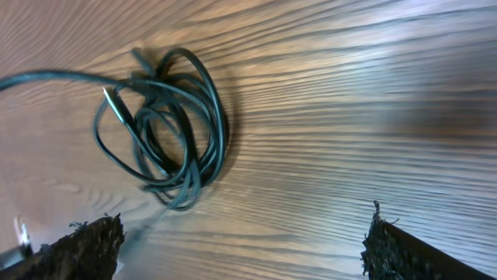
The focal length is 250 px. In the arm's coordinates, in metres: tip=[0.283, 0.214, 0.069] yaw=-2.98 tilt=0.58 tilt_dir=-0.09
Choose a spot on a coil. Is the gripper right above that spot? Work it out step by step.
Coil: pixel (167, 128)
Where the gripper would land: (314, 164)
Offset right in the picture ≈ -0.137 m
Offset up in the picture ≈ 0.004 m
Picture right, in the arm's axes = (cos(yaw), sin(yaw)) = (cos(-2.98), sin(-2.98)) = (-0.987, -0.161)
Picture up, in the arm's axes = (-sin(yaw), cos(yaw)) = (0.161, -0.987)
Move = offset right × picture right + offset up × picture up = -0.137 × (-0.987, -0.161) + 0.004 × (0.161, -0.987) = (0.136, 0.018) m
Target = tip + move = (0.283, 0.214) + (0.136, 0.018) = (0.419, 0.232) m
Length of the move = √(0.136² + 0.018²) = 0.137 m
Lined up (within 0.02 m)? 0.137 ≥ 0.02, so no
